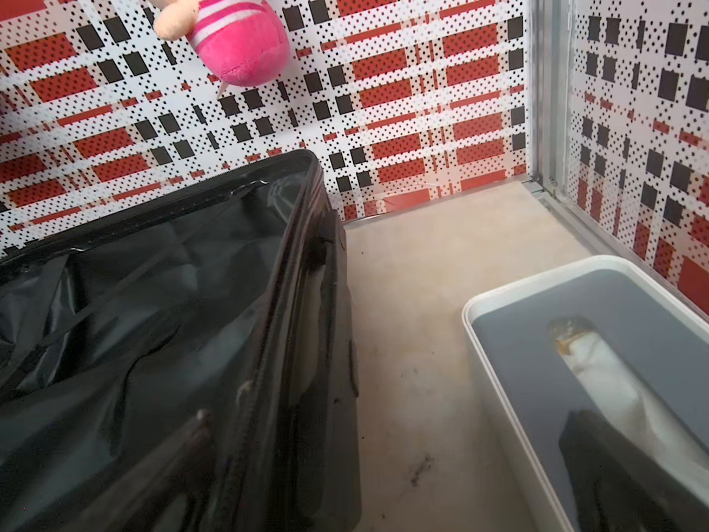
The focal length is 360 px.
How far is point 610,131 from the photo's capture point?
0.380 metres

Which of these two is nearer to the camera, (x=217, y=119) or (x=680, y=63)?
(x=680, y=63)

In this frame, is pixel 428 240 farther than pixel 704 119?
Yes

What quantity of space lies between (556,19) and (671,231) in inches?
10.02

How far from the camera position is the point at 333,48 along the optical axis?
0.425 meters

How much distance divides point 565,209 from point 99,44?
0.582 meters

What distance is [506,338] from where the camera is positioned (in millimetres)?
245

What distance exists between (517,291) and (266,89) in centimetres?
37.2

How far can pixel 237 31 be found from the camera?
12.52 inches

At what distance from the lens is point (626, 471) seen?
2.83 inches

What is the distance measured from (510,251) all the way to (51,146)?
56.7 centimetres

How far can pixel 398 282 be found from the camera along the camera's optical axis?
1.320 ft

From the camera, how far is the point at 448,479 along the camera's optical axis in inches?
9.46

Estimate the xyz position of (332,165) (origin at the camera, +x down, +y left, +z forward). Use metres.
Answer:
(-0.134, 0.029, 0.510)

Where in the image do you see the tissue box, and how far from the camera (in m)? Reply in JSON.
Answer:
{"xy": [484, 346], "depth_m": 0.243}

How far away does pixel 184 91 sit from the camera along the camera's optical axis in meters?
0.449

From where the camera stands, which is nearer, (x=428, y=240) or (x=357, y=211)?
(x=428, y=240)

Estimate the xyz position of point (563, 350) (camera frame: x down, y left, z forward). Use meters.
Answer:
(0.051, -0.136, 0.229)
